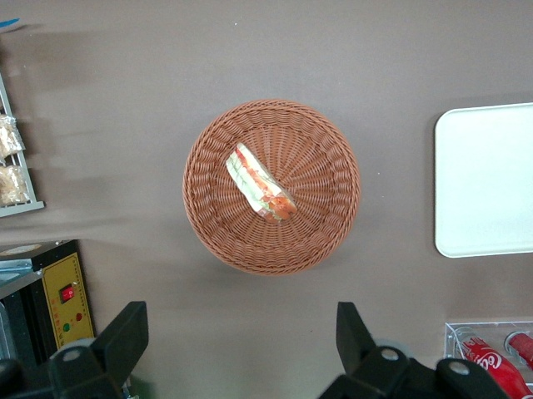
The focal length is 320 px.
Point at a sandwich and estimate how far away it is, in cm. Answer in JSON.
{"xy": [260, 185], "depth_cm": 47.5}
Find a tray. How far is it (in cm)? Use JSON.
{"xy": [487, 178], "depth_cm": 57.2}
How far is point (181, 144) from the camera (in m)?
0.58
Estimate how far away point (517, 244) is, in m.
0.59
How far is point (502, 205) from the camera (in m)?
0.58
